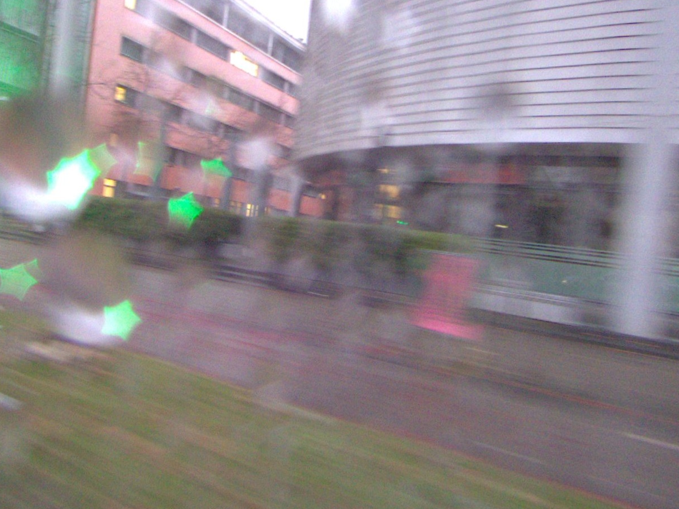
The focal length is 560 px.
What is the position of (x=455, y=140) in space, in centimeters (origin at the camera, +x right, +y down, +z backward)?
(274, -266, -1379)

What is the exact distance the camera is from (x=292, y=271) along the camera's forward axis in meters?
12.5

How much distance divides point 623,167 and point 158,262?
1112 centimetres

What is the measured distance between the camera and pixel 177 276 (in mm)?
11744

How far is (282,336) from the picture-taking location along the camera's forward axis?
711 cm

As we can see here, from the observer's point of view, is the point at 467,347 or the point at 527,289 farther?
the point at 527,289

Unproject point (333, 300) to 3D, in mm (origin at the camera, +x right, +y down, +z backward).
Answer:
(-146, 891, -11470)

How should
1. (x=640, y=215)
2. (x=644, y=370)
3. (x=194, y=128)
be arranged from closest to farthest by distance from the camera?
(x=644, y=370)
(x=640, y=215)
(x=194, y=128)

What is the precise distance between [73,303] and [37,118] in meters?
33.0

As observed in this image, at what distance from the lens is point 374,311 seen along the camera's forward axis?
1027 cm

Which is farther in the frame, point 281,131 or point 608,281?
point 281,131

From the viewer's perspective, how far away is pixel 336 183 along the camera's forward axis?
20.1 meters

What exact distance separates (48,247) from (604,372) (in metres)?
13.6

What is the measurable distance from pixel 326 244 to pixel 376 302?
5.42 feet

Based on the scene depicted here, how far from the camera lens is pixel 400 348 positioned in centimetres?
715

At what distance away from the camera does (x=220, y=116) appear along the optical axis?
51486 mm

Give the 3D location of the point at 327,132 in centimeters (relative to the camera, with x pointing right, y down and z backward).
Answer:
(-42, -380, -1792)

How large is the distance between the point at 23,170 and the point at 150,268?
22.7 m

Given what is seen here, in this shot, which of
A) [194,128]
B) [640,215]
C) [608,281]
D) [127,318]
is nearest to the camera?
[127,318]

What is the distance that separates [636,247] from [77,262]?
11045mm

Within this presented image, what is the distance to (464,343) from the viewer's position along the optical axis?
618 cm

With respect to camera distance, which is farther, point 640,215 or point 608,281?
point 608,281

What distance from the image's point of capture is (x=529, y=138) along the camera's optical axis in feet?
42.0
